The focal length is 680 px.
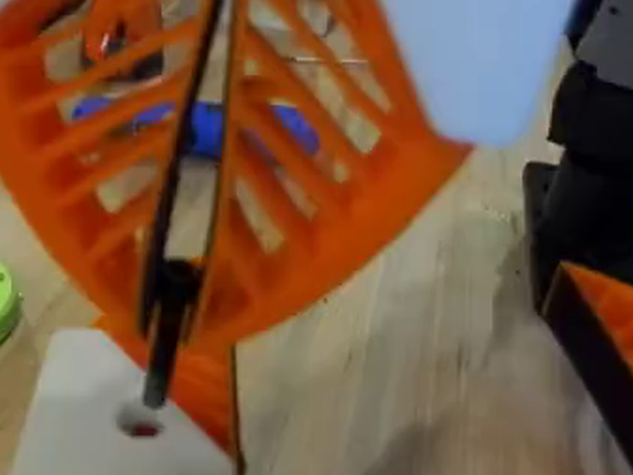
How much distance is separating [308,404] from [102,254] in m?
0.251

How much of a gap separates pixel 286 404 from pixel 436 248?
187 millimetres

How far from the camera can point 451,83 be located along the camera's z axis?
0.112m

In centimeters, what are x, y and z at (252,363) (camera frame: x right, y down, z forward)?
(-3.6, 7.1, 38.2)

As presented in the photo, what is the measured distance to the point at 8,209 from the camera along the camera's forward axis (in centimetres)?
46.8

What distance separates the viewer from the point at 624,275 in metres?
0.471

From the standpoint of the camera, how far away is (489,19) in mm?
108

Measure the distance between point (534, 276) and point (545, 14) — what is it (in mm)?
389

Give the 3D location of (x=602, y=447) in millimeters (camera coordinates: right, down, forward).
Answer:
(145, 108, 370)

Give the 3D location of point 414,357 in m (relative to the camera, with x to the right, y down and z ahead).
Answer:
(0.056, 0.070, 0.405)

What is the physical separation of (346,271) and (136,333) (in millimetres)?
46

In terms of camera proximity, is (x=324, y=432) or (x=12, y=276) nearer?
(x=324, y=432)

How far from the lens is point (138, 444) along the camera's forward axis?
0.110 metres

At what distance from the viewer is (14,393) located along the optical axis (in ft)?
1.112

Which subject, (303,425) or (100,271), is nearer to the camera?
(100,271)

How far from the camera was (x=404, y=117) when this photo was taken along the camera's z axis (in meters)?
0.117

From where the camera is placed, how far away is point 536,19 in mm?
108

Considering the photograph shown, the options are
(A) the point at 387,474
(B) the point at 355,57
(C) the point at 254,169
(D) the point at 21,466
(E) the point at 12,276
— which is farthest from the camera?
(B) the point at 355,57

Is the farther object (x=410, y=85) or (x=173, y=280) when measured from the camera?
(x=173, y=280)

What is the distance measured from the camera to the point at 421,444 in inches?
13.94

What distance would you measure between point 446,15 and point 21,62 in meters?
0.071

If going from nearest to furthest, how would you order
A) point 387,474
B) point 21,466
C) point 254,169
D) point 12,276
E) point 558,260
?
point 21,466 < point 254,169 < point 387,474 < point 12,276 < point 558,260

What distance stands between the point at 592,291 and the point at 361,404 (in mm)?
195
